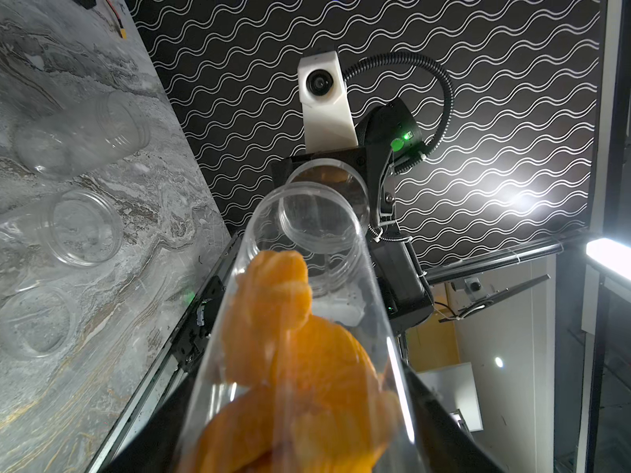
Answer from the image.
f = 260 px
The distance from the camera to the surface at [596, 236] is 0.694 metres.
The surface at [63, 283] appears at a camera distance of 0.289 metres.
The surface at [111, 456] has a depth from the camera of 0.303 metres.
From the surface at [166, 153] to the surface at [111, 456] it is 0.470 metres.
Measured from the camera, the closer of the surface at [166, 153] and the surface at [198, 134] is the surface at [166, 153].
Measured from the camera, the surface at [62, 250] is 0.295 metres away.
The scene depth at the surface at [521, 57] is 0.581 metres.
